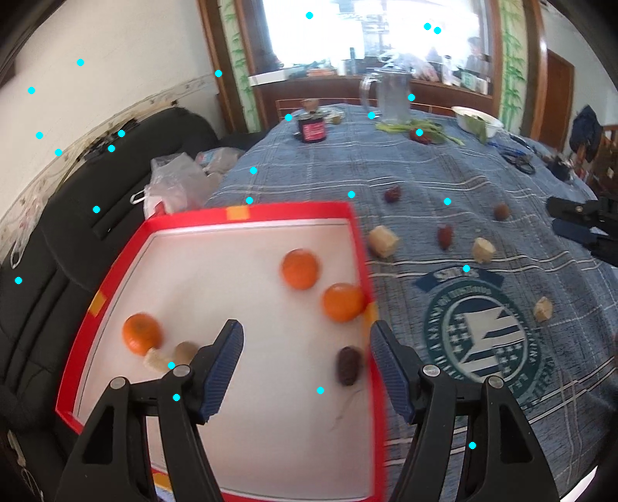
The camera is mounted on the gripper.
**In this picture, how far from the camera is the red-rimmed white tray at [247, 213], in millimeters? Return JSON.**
{"value_mm": 257}

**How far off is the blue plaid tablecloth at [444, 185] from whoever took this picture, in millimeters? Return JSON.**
{"value_mm": 297}

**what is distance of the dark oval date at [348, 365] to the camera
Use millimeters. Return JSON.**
{"value_mm": 140}

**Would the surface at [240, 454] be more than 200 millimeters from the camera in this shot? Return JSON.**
{"value": false}

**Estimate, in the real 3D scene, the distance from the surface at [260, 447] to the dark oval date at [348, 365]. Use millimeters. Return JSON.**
{"value_mm": 81}

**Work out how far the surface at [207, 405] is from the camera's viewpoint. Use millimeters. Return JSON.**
{"value_mm": 65}

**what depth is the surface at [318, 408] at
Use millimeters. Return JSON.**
{"value_mm": 134}

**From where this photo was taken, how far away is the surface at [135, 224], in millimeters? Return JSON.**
{"value_mm": 776}

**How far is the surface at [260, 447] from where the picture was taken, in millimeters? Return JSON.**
{"value_mm": 115}

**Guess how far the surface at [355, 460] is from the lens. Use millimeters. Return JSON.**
{"value_mm": 107}

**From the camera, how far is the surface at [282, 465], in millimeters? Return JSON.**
{"value_mm": 107}

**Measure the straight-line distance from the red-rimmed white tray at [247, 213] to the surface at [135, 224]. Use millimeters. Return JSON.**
{"value_mm": 820}

